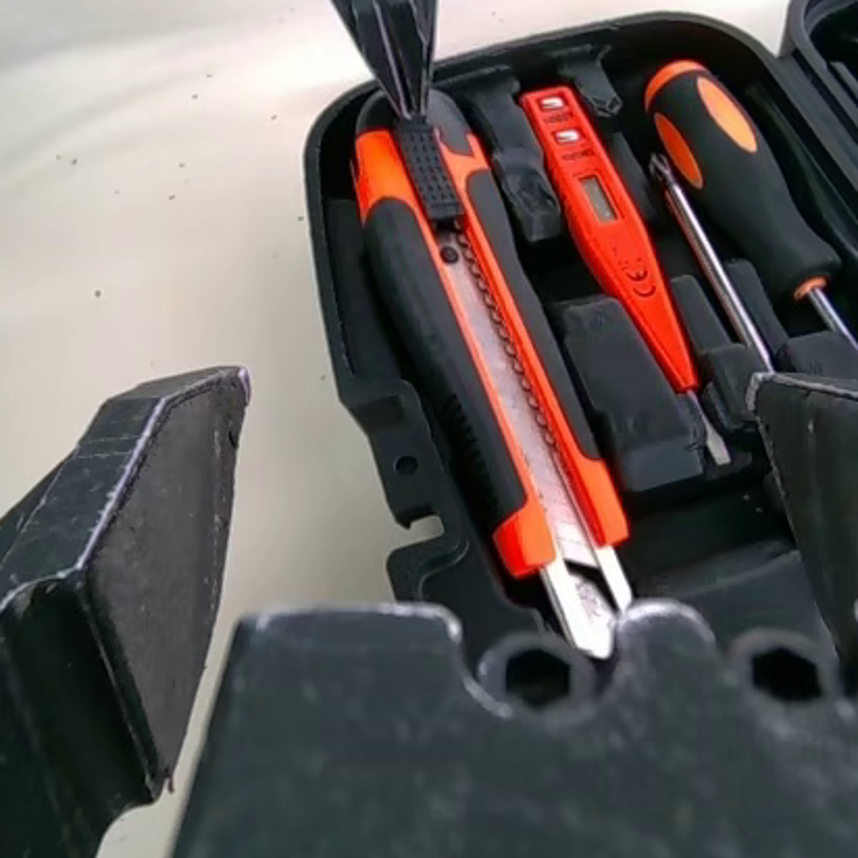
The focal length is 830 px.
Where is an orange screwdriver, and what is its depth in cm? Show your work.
Location: (607, 228)
Endpoints: (605, 288), (657, 262)
Size in the image = √((657 − 605)² + (288 − 262)²) = 58 px
True size ≈ 1.5 cm
Distance = focal length × true size / size in the image = 830 × 1.5 / 58 = 21.5 cm
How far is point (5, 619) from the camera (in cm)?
5.5
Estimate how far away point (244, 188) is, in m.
0.263
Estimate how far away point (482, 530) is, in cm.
17.7
